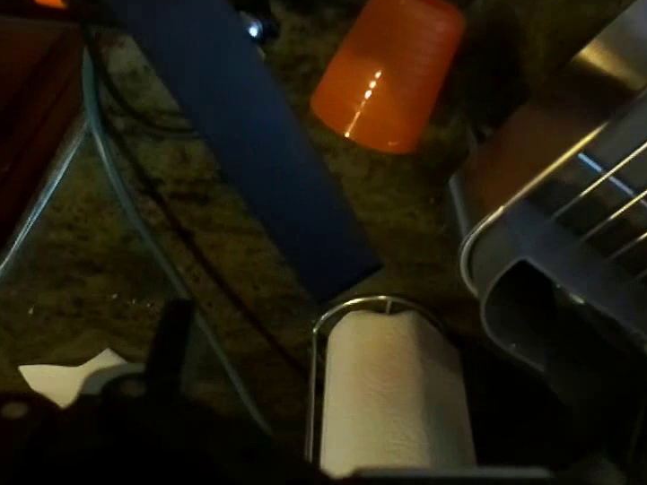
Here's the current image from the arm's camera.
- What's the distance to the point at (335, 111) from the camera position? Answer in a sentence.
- Along the camera's viewing axis, the point at (335, 111) is 41.0 cm out.
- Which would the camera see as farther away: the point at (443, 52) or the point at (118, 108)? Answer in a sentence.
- Comparing the point at (443, 52) with the point at (118, 108), the object at greater depth is the point at (118, 108).
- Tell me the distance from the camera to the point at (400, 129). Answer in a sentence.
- The distance from the camera to the point at (400, 129) comes out to 40.7 cm.
